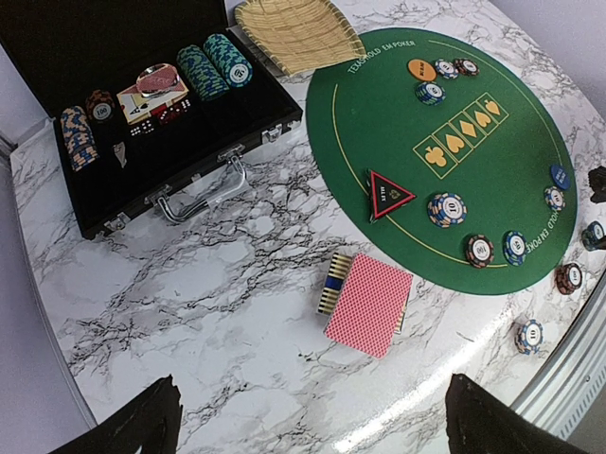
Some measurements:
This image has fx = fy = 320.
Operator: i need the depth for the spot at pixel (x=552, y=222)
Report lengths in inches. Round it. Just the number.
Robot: 15
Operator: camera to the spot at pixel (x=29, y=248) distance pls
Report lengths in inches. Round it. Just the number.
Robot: 12
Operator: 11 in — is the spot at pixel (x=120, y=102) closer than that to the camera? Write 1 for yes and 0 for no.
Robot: 0
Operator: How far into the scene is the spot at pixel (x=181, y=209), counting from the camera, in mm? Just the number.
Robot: 349
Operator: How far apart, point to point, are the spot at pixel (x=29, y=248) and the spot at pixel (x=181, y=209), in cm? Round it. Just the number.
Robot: 23
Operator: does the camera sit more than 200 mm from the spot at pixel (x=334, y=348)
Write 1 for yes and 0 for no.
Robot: 1
